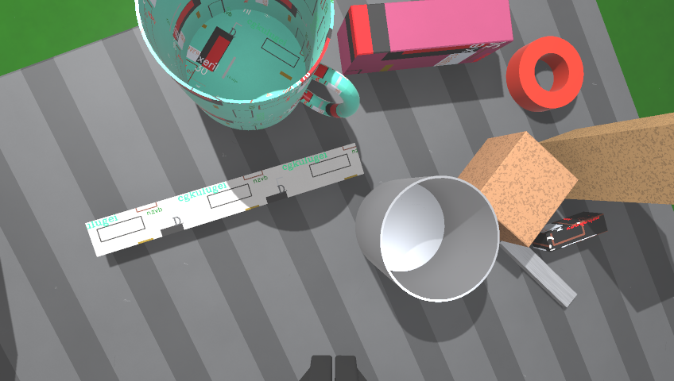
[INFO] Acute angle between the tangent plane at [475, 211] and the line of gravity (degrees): 1
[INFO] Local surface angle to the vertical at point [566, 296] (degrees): 90
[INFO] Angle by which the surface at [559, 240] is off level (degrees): 0
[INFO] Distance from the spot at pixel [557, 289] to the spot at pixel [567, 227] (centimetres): 6
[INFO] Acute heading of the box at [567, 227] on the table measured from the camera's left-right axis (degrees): 17
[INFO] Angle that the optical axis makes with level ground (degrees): 80
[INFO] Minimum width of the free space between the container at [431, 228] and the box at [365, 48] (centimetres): 9
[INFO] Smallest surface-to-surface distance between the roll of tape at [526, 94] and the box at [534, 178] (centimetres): 4
